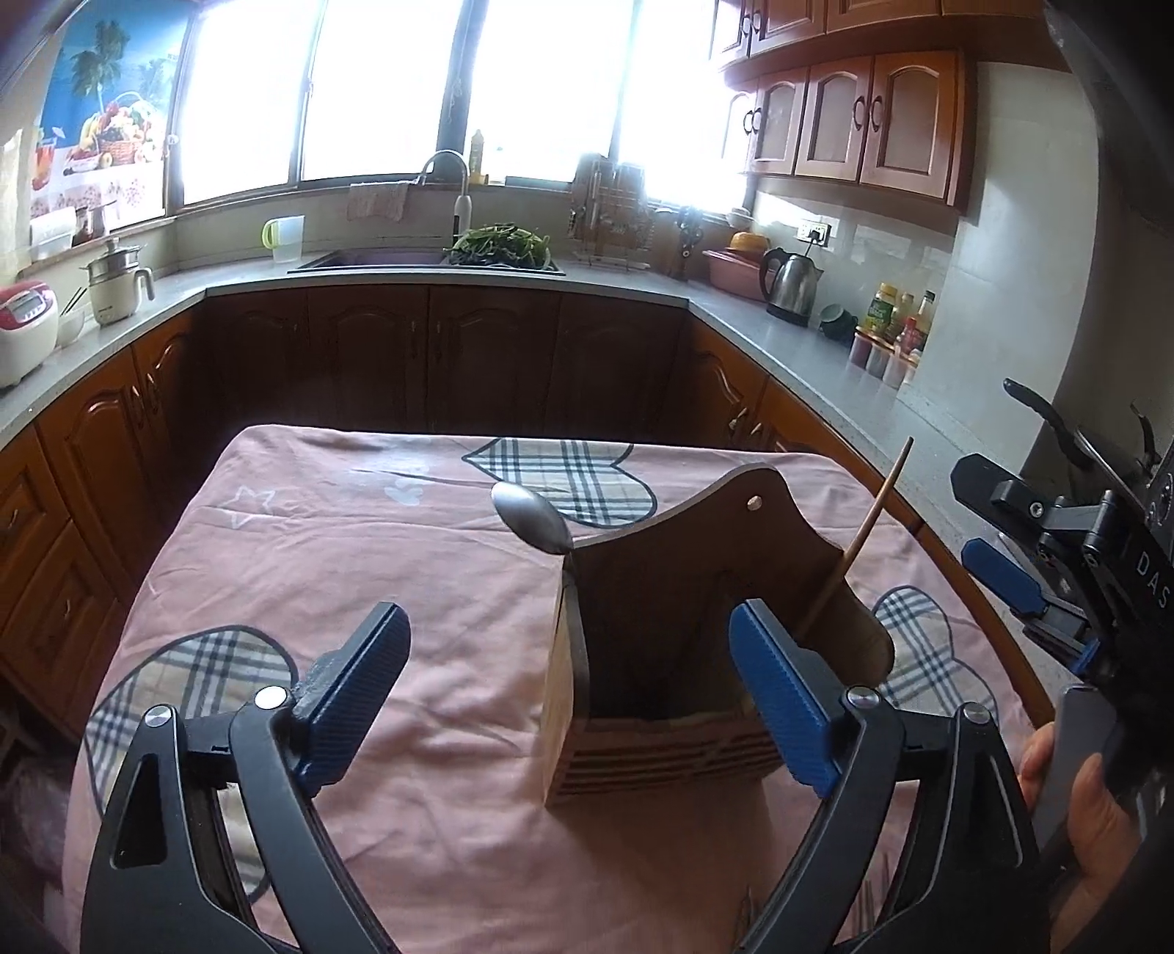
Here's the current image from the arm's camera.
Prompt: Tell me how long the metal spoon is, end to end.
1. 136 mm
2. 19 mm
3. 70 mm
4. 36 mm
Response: 4

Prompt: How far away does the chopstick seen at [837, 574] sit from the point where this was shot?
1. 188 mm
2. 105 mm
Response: 1

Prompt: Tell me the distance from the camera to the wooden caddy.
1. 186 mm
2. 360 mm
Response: 1

